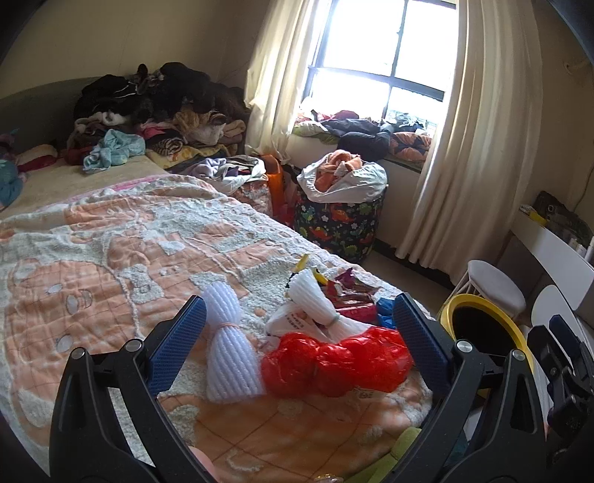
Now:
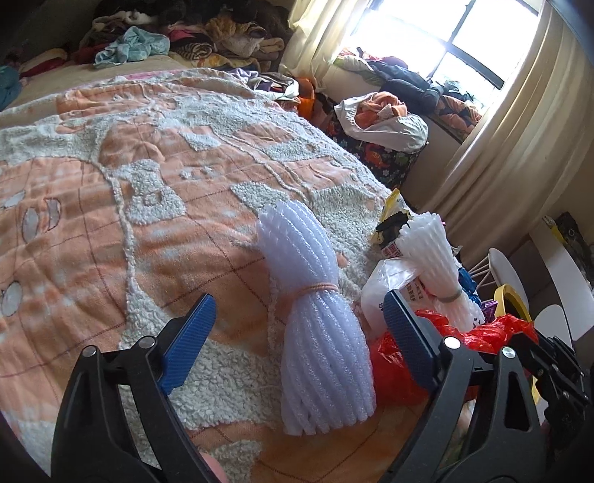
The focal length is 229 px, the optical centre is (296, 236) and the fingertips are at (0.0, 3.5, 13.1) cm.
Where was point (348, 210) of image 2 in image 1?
[274, 277]
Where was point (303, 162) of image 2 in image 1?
[242, 249]
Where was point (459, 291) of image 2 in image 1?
[335, 317]
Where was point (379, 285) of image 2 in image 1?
[268, 322]
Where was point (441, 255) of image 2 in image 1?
[310, 297]
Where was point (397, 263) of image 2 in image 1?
[283, 307]
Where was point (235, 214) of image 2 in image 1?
[191, 293]
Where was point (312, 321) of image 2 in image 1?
[218, 344]
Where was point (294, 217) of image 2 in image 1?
[212, 291]
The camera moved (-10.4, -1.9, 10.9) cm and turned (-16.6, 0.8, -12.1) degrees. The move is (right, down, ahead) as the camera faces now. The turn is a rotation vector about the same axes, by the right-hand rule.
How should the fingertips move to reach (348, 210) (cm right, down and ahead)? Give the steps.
In image 1: (274, 277)
Lens distortion: small
Corrected for the turn = (274, 277) rotated by (16.6, -0.8, 12.1) degrees = (270, 205)
Shift in x = 270 − 348 = -78 px
Pixels from centre = 270 − 296 = -26 px
Depth = (focal length × move right − pixels from centre × move ahead) / shift = (229 × (-10.4) − (-26) × 10.9) / (-78) = (-2381.6 − (-283.4)) / (-78) = -2098.2 / (-78) = 26.9 cm
Right of the camera = (x − centre x) × depth / focal length = (348 − 296) × 26.9 / 229 = 6.1 cm
Down from the camera = (y − centre y) × depth / focal length = (210 − 236) × 26.9 / 229 = -3.1 cm
Offset = (right, down, depth) − fingertips = (6.1, -3.1, 26.9) − (0.0, 3.5, 13.1) = (6.1, -6.6, 13.8) cm
Between the fingers? no
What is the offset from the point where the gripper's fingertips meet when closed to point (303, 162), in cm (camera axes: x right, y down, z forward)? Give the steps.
In image 1: (242, 249)
Lens distortion: small
Corrected for the turn = (242, 249) rotated by (16.6, -0.8, 12.1) degrees = (242, 169)
Shift in x = 242 − 303 = -61 px
Pixels from centre = 242 − 296 = -54 px
Depth = (focal length × move right − pixels from centre × move ahead) / shift = (229 × (-10.4) − (-54) × 10.9) / (-61) = (-2381.6 − (-588.6)) / (-61) = -1793 / (-61) = 29.4 cm
Right of the camera ≈ 0.9 cm
Down from the camera ≈ -9.8 cm
Offset = (right, down, depth) − fingertips = (0.9, -9.8, 29.4) − (0.0, 3.5, 13.1) = (0.9, -13.3, 16.3) cm
Between the fingers? no
